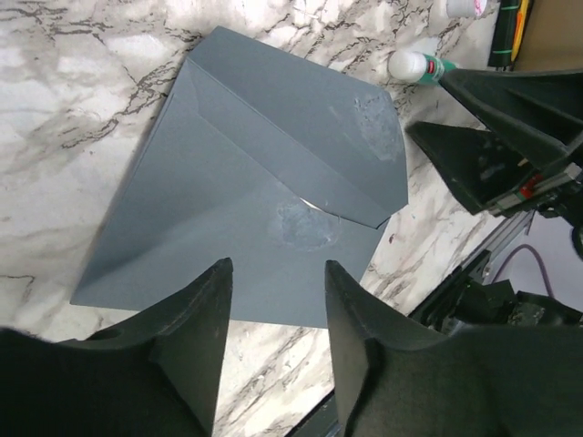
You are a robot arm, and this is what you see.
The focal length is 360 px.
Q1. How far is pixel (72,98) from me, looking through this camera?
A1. 123 mm

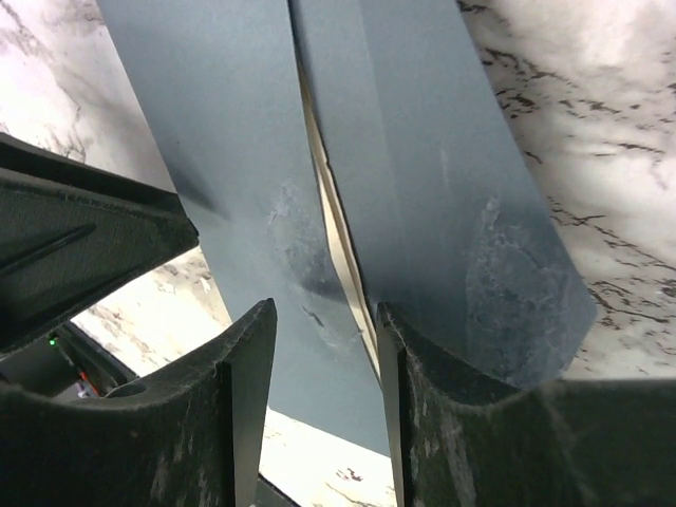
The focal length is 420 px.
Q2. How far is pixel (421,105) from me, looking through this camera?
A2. 107 mm

